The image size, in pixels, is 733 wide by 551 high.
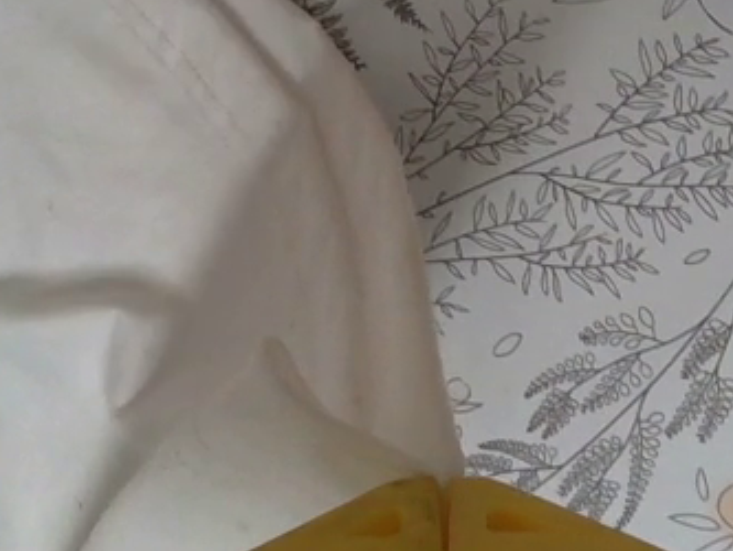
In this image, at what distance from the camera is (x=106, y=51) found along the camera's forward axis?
0.236 meters

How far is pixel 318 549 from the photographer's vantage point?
3.05 inches

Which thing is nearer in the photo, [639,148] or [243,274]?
[639,148]

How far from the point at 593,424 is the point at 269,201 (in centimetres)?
9.4

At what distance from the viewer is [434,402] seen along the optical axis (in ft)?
0.638

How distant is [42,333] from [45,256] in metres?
0.021

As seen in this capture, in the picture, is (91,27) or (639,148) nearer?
(639,148)

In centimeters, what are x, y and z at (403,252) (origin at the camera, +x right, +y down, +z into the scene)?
(0.9, -0.6, 19.8)

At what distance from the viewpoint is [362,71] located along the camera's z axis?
8.19 inches

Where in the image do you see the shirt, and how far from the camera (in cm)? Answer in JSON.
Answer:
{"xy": [7, 150], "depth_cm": 25.1}

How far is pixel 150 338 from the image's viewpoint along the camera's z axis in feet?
0.767

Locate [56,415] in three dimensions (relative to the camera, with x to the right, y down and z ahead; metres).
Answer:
(-0.085, 0.038, 0.249)

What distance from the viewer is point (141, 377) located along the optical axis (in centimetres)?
23.5

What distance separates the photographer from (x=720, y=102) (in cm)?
17.7

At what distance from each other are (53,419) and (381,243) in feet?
0.370

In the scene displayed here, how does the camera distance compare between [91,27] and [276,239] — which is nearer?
[276,239]

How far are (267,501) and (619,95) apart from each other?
0.407ft

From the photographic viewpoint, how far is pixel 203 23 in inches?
8.80
